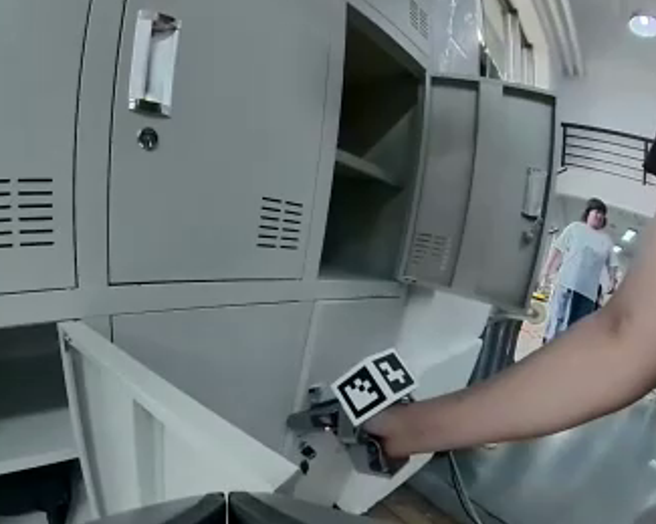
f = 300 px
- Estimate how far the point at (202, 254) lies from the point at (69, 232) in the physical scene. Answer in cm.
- 14.1 centimeters.
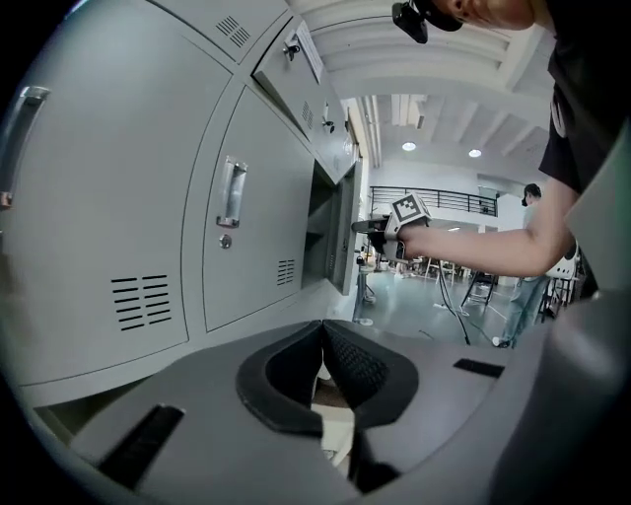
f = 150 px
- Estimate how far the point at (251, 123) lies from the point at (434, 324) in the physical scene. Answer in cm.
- 240.6 centimeters.
